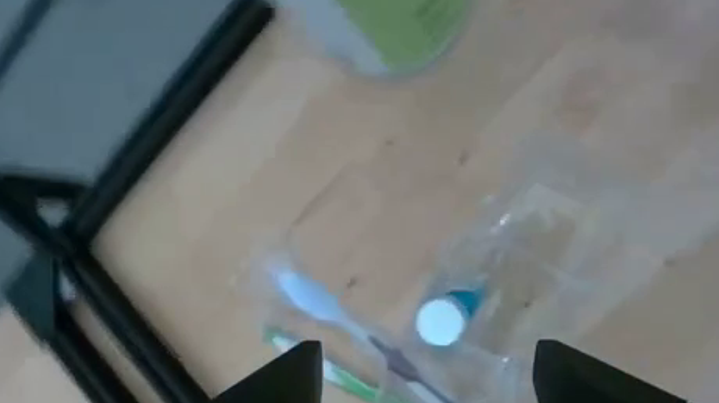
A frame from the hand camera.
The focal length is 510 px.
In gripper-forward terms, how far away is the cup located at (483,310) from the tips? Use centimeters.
The cup located at (483,310) is 20.7 cm ahead.
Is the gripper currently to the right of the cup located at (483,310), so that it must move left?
Nope
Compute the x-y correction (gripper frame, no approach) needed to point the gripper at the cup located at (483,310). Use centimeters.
It's 5.8 cm to the right and 8.3 cm down.
